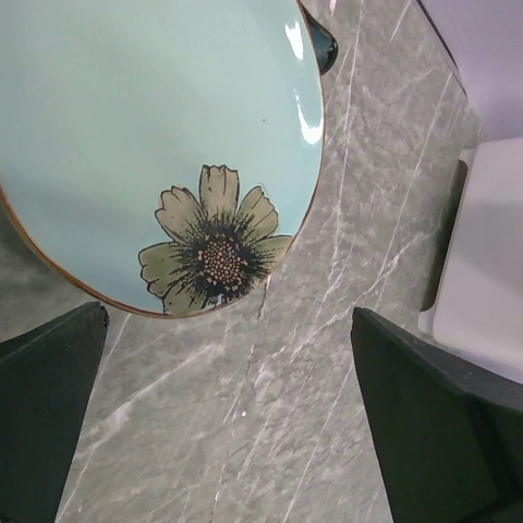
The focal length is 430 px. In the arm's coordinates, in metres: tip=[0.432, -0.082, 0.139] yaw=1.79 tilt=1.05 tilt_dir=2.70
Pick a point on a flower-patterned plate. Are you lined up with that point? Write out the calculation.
Flower-patterned plate: pixel (148, 133)
Where the gripper would land if lowered straight down: (127, 289)
Gap right in the image ≈ 0.017 m
Gap up in the image ≈ 0.072 m
Image right, in the arm's axes = (cos(yaw), sin(yaw)) = (cos(1.79), sin(1.79)) = (-0.217, 0.976)
Image up, in the arm's axes = (-sin(yaw), cos(yaw)) = (-0.976, -0.217)
Move = gap right × image right + gap up × image up = 0.017 × (-0.217, 0.976) + 0.072 × (-0.976, -0.217) = (-0.074, 0.001) m
Goal = tip + move = (0.432, -0.082) + (-0.074, 0.001) = (0.358, -0.081) m
Length of the move = √((-0.074)² + 0.001²) = 0.074 m
Lined up (within 0.02 m)? 0.074 ≥ 0.02, so no
